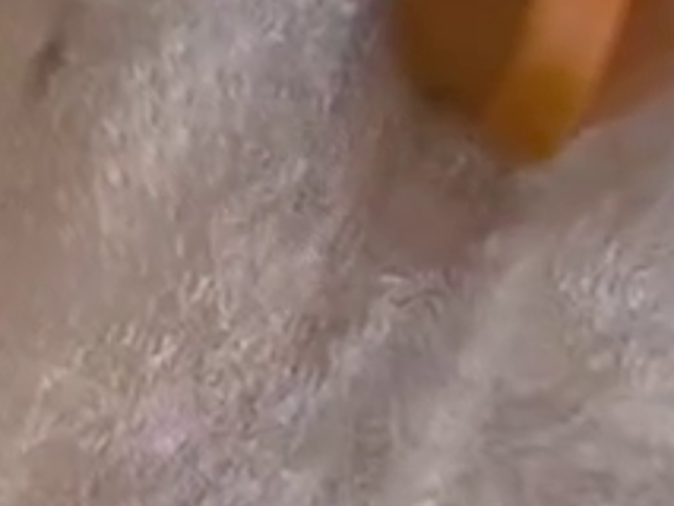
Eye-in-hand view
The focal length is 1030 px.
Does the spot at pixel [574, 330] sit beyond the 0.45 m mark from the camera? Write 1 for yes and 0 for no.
0

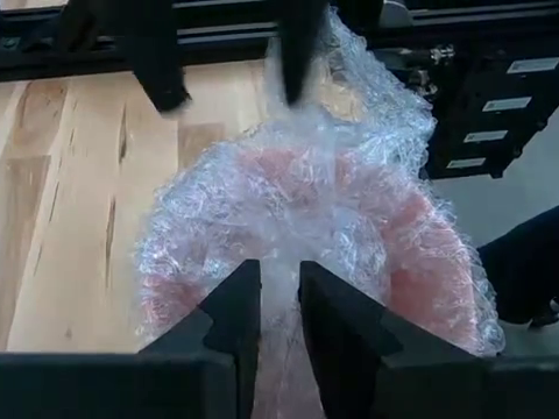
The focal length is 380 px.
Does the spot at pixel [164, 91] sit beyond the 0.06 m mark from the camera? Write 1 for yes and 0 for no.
1

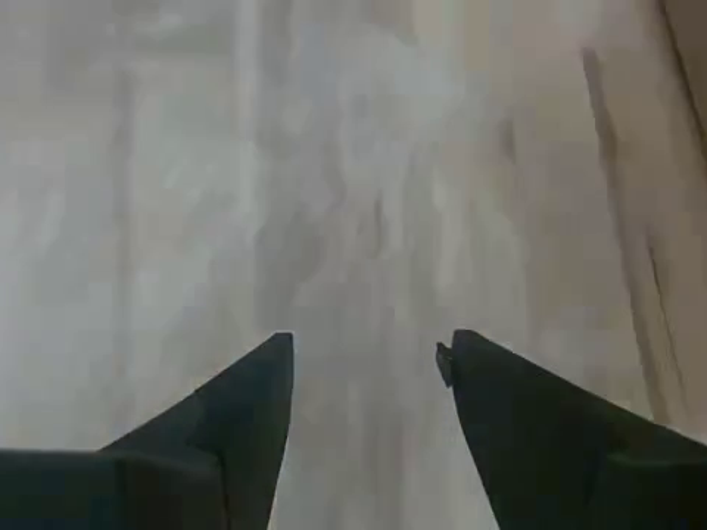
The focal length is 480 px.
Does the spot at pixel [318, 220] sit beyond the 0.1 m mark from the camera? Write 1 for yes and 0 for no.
1

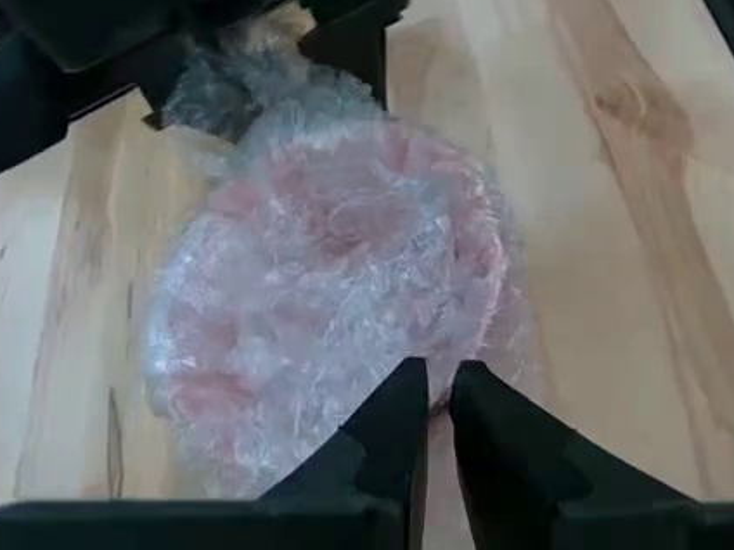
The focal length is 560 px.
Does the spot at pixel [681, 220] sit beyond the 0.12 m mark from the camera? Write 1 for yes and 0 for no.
1

